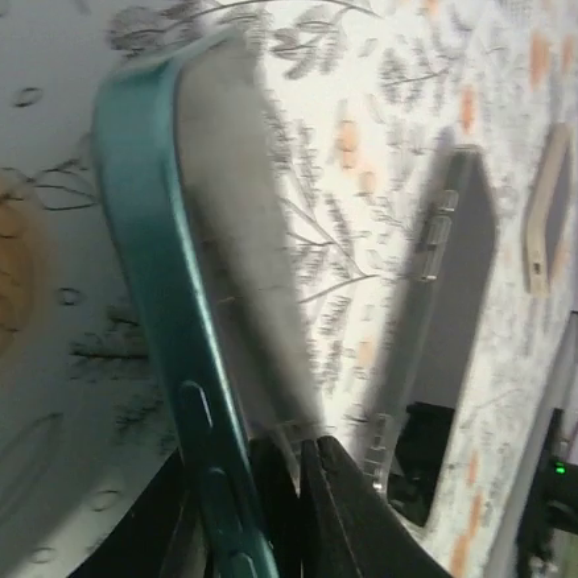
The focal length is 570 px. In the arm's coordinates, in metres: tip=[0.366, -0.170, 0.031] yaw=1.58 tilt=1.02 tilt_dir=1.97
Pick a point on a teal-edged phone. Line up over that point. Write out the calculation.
Teal-edged phone: at (137, 122)
Going straight down, the gripper lands at: (159, 435)
Gap right in the image ≈ -0.029 m
Gap up in the image ≈ 0.053 m
Image right, in the arm's axes = (cos(yaw), sin(yaw)) = (cos(1.58), sin(1.58)) = (-0.009, 1.000)
Image up, in the arm's axes = (-sin(yaw), cos(yaw)) = (-1.000, -0.009)
Move = gap right · image right + gap up · image up = -0.029 · (-0.009, 1.000) + 0.053 · (-1.000, -0.009) = (-0.053, -0.029) m
New position = tip + move = (0.366, -0.170) + (-0.053, -0.029) = (0.313, -0.199) m
Distance to move = √((-0.053)² + (-0.029)²) = 0.060 m
Already lined up (within 0.02 m)? 0.060 ≥ 0.02, so no
